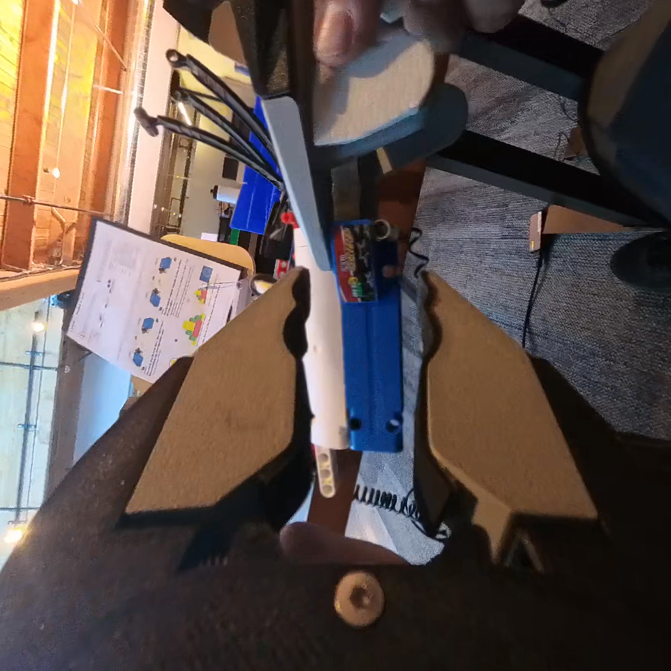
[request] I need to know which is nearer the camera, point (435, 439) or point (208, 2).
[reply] That would be point (435, 439).
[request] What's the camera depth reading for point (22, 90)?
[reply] About 488.6cm.
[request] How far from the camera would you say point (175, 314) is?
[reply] Looks like 87.8cm.
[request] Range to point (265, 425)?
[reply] About 8.0cm.
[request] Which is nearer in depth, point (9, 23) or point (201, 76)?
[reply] It looks like point (201, 76) is nearer.
